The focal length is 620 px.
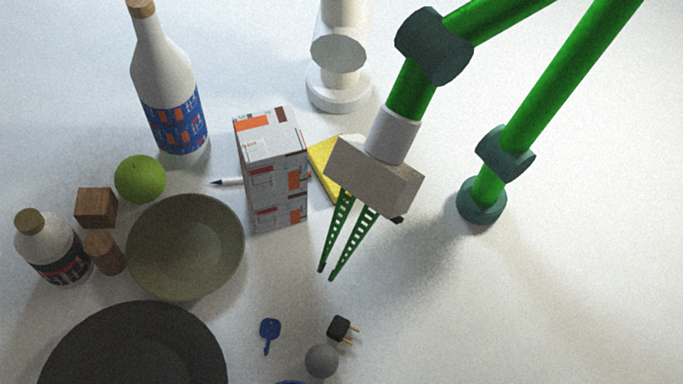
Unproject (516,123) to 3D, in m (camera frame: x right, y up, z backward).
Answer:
(0.209, 0.082, -0.737)

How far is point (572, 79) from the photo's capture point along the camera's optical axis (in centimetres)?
67.2

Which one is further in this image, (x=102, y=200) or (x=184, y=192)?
(x=184, y=192)

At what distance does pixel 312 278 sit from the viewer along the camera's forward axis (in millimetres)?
844

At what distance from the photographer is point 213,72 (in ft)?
3.32

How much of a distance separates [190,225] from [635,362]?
0.63 m

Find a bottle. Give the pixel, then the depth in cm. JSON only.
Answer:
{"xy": [52, 248], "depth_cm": 73.3}

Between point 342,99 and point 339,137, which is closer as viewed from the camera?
point 339,137

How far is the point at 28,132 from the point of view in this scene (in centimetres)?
93.7

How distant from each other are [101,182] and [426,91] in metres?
0.54

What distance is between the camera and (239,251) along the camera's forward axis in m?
0.83

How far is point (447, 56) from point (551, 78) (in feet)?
0.60

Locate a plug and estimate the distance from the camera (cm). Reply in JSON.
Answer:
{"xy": [340, 329], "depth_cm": 79.1}

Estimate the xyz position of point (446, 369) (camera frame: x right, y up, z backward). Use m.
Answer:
(0.135, -0.228, -0.793)

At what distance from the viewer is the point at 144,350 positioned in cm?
78.2

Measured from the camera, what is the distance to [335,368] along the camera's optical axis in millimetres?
756

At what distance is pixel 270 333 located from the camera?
801mm

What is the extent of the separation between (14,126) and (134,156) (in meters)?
0.23

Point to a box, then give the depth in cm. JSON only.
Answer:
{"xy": [273, 167], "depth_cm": 73.2}

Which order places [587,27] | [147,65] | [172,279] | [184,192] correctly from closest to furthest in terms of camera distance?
[587,27] → [147,65] → [172,279] → [184,192]

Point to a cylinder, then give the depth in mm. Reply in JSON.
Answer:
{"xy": [104, 252], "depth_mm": 775}
